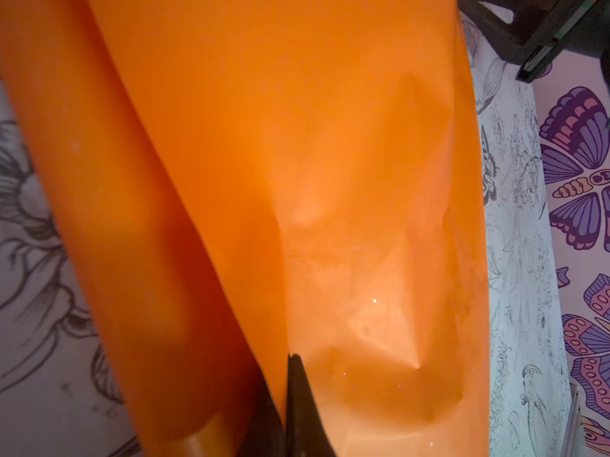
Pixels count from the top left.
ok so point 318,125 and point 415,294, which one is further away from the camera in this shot point 415,294
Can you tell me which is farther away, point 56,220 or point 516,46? point 516,46
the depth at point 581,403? ~0.584 m
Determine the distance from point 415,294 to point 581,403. ~0.742 m
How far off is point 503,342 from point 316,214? ~0.302 m
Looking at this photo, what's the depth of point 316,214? ~0.097 m
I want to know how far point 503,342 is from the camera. ~0.288 m
